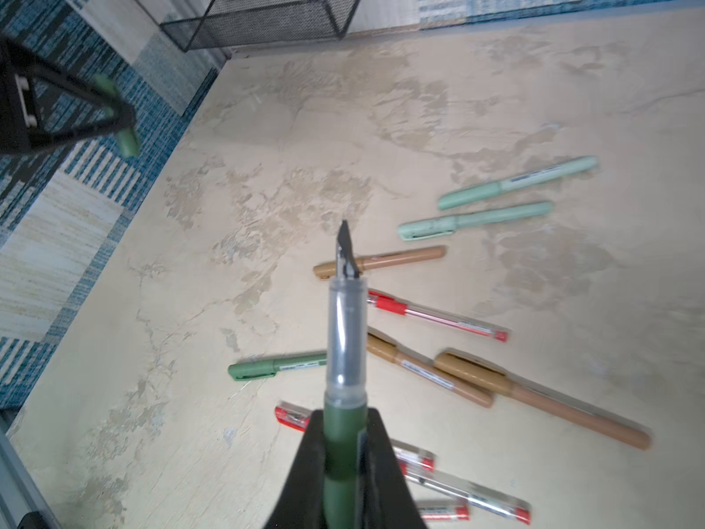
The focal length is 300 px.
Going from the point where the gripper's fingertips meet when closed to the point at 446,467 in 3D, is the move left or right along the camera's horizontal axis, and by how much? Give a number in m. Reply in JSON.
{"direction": "right", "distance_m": 0.076}

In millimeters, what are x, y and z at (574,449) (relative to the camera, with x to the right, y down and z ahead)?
(154, 121, 213)

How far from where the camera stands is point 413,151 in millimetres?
352

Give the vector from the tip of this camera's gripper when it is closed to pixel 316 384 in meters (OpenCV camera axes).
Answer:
(-0.032, 0.061, 0.198)

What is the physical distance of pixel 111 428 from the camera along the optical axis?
363 mm

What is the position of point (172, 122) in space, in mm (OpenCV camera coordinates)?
(-372, -273, 598)

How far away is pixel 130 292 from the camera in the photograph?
1.453 feet

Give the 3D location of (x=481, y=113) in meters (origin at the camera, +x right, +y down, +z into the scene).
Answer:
(0.145, -0.159, 0.338)

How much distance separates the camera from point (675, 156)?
256 millimetres

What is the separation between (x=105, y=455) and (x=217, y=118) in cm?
50.0

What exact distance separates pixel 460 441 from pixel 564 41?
1.322ft

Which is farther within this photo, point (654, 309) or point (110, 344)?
point (110, 344)

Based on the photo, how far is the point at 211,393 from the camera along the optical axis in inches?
13.04

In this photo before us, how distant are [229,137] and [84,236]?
31.1 cm

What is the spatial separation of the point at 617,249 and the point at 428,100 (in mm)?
249

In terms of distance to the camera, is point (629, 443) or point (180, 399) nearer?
point (629, 443)

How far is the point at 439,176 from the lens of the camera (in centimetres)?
32.8

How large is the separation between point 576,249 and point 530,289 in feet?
0.161

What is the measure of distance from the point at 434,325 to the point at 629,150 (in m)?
0.226

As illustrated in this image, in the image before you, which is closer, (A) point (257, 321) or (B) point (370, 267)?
(B) point (370, 267)

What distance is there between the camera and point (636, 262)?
9.42 inches

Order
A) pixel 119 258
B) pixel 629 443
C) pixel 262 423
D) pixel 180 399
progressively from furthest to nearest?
pixel 119 258, pixel 180 399, pixel 262 423, pixel 629 443

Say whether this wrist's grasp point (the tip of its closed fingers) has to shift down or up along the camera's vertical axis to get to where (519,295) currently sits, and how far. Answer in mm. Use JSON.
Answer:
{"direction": "up", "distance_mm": 24}

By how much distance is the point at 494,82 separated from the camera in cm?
34.7

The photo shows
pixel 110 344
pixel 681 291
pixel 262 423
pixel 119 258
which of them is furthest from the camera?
pixel 119 258

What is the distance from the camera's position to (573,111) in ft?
0.989

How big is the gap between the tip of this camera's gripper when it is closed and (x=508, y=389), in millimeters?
185
